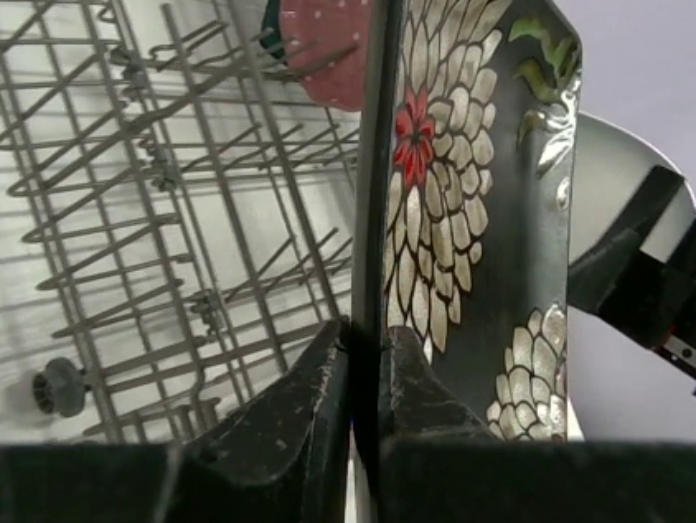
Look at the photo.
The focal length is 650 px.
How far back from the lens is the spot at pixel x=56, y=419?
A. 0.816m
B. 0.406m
B
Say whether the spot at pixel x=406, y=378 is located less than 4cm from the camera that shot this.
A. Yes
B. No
B
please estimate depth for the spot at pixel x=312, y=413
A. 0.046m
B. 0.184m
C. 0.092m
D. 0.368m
C
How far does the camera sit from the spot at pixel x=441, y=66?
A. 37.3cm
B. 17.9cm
B
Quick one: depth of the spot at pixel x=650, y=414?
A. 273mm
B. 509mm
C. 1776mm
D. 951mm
D
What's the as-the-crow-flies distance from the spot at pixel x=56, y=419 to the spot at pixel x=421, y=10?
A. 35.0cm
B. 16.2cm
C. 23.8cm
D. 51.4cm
A
